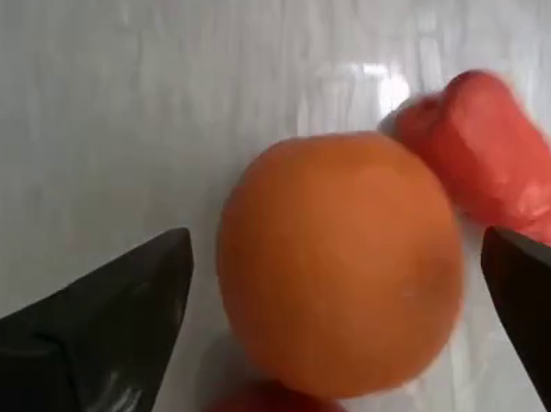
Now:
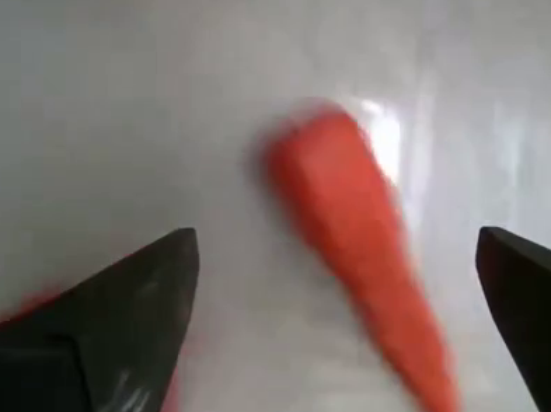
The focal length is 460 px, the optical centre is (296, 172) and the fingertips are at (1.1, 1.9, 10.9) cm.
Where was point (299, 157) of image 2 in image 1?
[454, 125]
